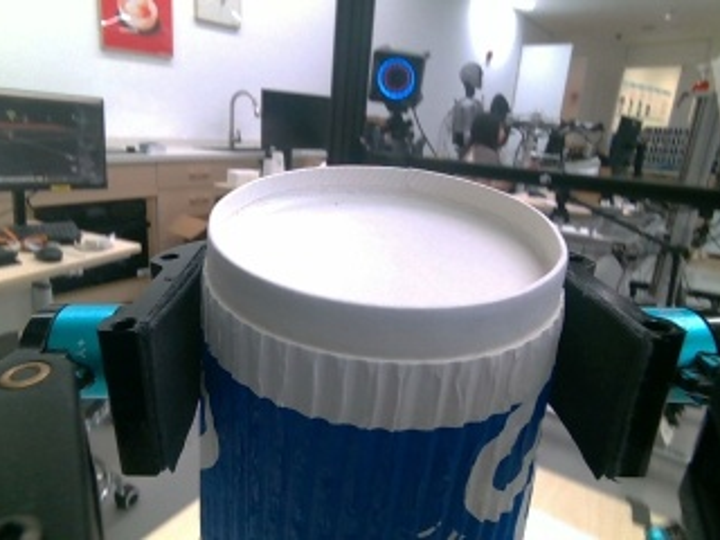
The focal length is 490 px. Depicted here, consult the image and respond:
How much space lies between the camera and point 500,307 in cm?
6.7

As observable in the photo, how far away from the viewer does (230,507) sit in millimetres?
80

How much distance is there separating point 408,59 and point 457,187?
4.316 ft

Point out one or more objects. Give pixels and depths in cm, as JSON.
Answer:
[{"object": "cup", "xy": [374, 448], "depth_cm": 6.7}]

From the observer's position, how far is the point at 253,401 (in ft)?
0.233

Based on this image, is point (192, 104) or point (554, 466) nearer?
point (554, 466)

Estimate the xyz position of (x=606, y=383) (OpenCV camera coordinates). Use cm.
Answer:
(3.9, 1.8, 8.0)

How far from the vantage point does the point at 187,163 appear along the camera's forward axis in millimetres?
2784

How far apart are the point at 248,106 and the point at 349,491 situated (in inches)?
147.70

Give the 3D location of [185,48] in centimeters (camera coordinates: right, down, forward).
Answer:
(-110.5, -140.4, 300.2)

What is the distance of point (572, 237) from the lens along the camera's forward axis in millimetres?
1534

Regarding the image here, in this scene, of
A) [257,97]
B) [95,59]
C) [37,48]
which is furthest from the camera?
[257,97]

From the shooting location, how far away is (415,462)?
0.068m

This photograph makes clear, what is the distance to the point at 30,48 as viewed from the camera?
7.551 ft

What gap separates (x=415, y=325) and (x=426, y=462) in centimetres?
2.1

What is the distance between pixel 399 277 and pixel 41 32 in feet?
9.894

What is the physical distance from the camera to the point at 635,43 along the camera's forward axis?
4.694 metres

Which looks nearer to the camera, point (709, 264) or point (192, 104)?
point (192, 104)
